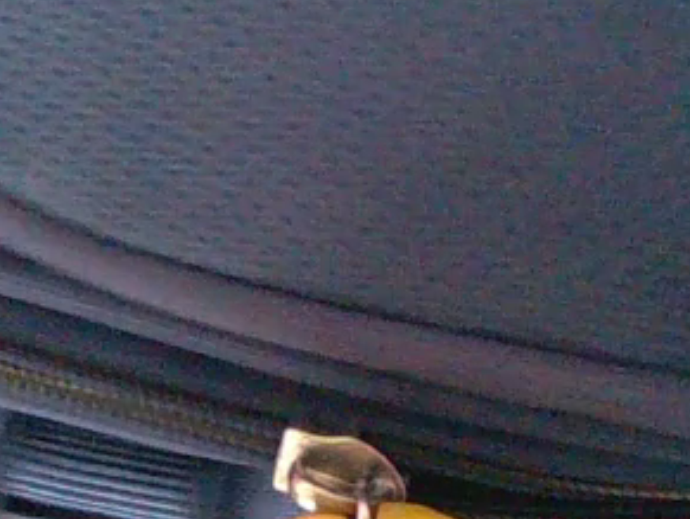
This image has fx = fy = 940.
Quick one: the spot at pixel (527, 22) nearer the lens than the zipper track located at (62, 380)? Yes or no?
Yes
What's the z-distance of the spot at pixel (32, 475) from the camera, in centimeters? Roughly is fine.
~12 centimeters
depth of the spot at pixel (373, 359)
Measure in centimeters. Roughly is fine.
~9 centimeters
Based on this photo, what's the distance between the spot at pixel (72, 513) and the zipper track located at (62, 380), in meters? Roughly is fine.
~0.02 meters
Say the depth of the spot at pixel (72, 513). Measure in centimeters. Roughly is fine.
~12 centimeters
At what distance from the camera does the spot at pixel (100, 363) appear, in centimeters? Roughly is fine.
~11 centimeters
